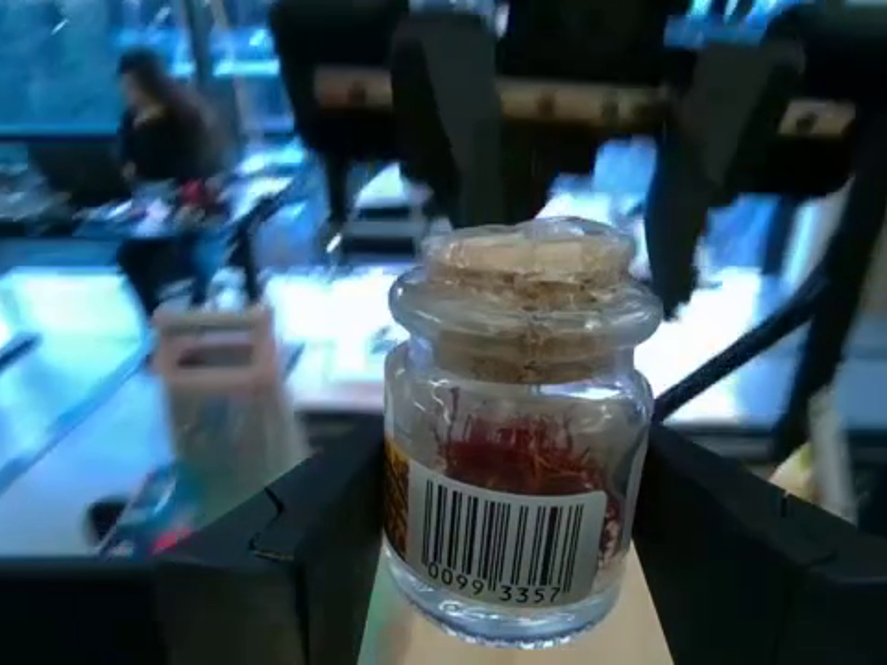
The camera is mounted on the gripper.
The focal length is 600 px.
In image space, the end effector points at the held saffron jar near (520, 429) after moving up.
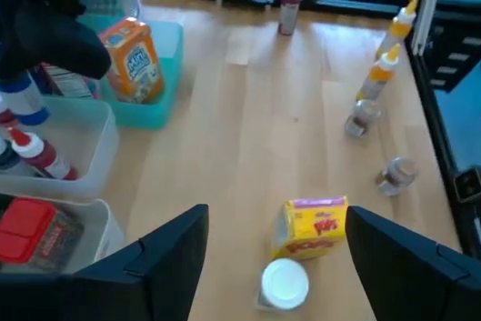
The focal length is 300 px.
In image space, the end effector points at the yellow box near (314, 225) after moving down.
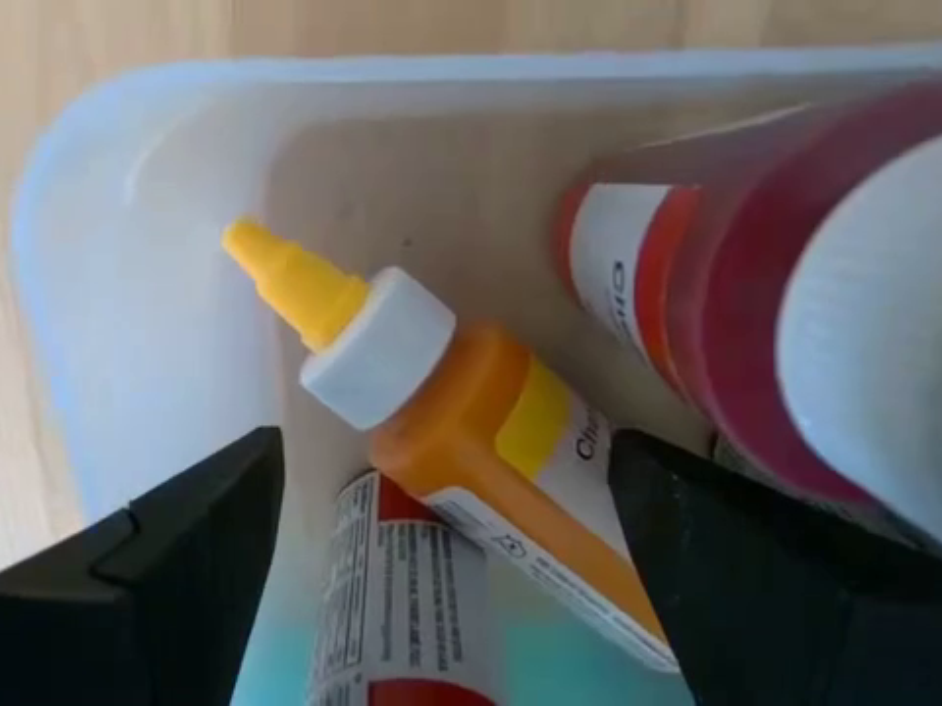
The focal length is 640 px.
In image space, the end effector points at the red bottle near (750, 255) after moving up.
